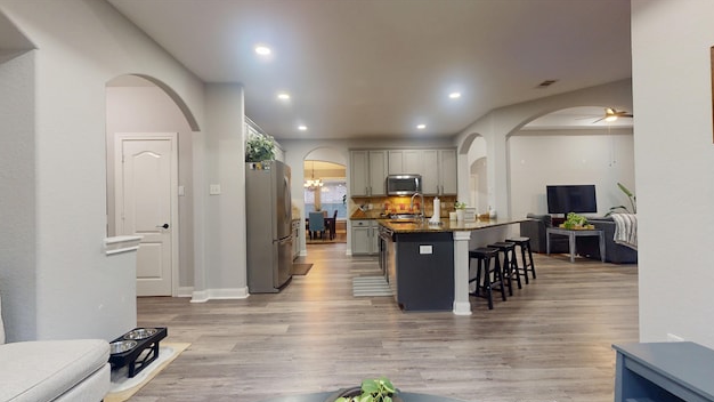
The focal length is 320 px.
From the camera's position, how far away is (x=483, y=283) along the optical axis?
14.6 ft

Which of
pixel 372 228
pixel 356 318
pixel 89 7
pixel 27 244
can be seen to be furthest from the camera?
pixel 372 228

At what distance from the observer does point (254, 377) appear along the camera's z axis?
86.9 inches

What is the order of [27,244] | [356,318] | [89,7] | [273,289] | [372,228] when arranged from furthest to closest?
1. [372,228]
2. [273,289]
3. [356,318]
4. [89,7]
5. [27,244]

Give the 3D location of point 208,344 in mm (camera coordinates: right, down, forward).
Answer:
(-1284, 1233, 2761)

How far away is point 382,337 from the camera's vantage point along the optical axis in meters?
2.83

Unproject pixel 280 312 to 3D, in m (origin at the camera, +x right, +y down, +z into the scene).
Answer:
(-0.85, 1.23, 3.55)

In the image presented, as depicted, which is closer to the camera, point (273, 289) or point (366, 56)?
point (366, 56)

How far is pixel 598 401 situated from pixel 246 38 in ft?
12.4

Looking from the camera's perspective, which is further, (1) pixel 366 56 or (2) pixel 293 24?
(1) pixel 366 56

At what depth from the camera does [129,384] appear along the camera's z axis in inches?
83.5

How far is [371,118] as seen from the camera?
5.86m

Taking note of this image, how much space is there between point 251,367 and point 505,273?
333 centimetres

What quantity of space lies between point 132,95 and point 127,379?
11.7 feet

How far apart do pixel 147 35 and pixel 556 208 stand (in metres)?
8.20

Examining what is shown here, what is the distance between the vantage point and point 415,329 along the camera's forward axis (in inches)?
119

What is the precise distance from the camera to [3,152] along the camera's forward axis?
1.83 metres

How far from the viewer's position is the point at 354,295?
4180 mm

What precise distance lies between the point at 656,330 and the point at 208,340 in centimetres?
323

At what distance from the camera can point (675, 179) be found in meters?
1.71

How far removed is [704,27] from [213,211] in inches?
174

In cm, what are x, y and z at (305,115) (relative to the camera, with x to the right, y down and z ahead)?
(-91, -149, 563)

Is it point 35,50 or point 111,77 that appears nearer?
point 35,50
